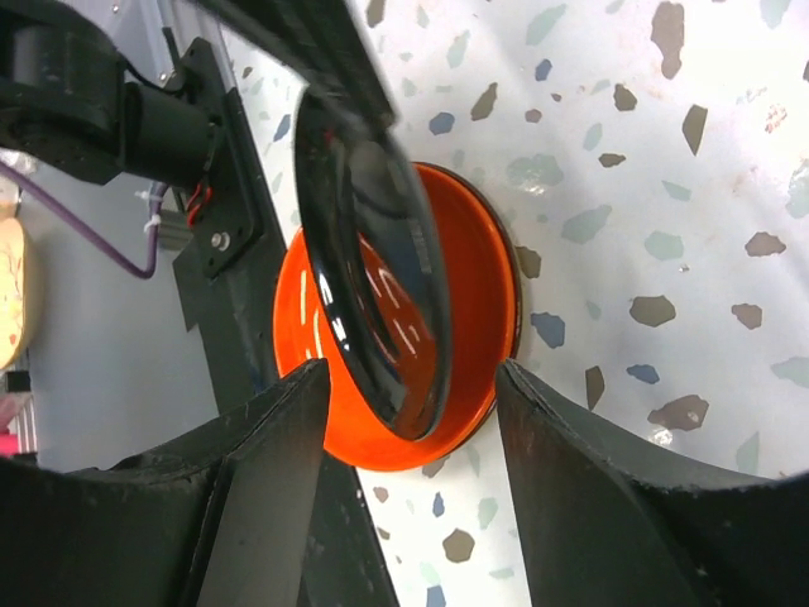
(1) How far to go forward till I'm level with the black plate at [372, 180]? In inches, please. A rough figure will do. Say it as you would aloud.
Solution: two inches
(2) Camera-to-orange plate at [482, 268] range? In inches, please. A rough figure will do. Say it as you would aloud.
Solution: eight inches
(3) right shift needed to reach the orange plate at [482, 268]? Write 1 for yes and 0 for no.
Solution: 1
(4) From the wrist camera, does the black plate at [372, 180] show up left or right of the gripper?
Solution: left
